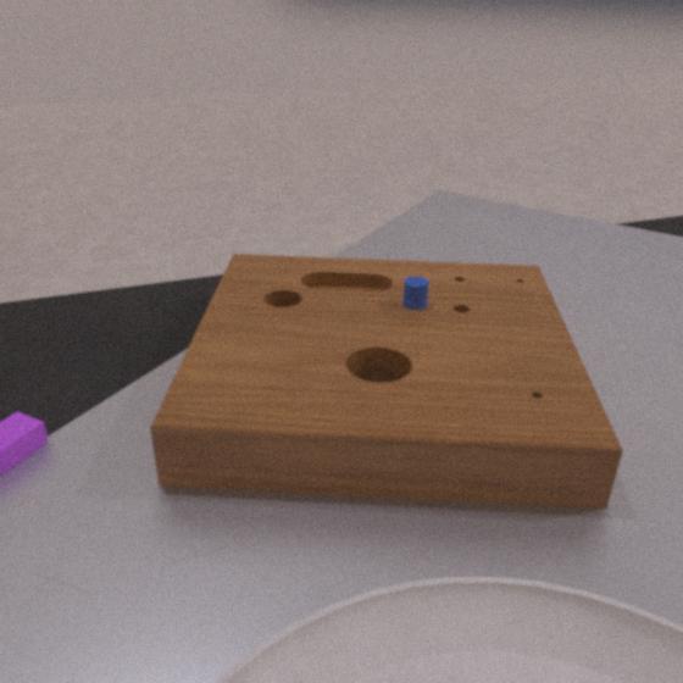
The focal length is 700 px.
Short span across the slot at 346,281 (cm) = 2.4
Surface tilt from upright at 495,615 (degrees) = 60
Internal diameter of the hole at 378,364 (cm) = 3.1
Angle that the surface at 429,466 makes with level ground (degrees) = 90
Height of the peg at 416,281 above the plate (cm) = 1.4
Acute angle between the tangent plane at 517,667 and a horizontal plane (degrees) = 0
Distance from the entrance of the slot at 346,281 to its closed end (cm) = 0.9
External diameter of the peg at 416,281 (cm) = 1.3
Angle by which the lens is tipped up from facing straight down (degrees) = 60
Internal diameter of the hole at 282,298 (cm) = 2.1
